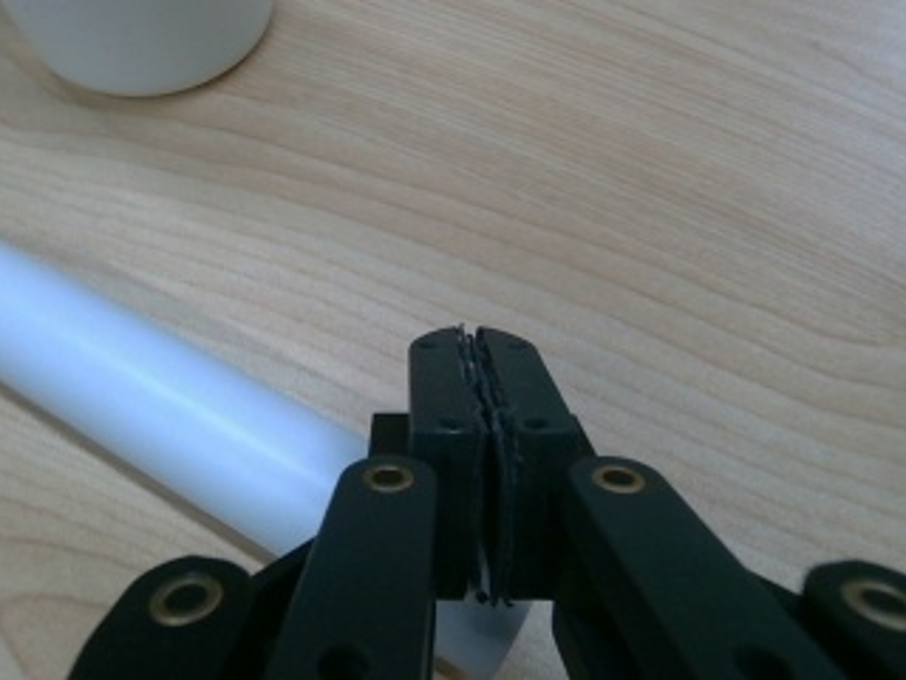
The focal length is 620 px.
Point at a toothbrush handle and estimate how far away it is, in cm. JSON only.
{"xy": [103, 378], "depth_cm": 11.9}
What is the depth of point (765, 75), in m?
0.18
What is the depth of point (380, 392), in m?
0.13
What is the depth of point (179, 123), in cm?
16.6
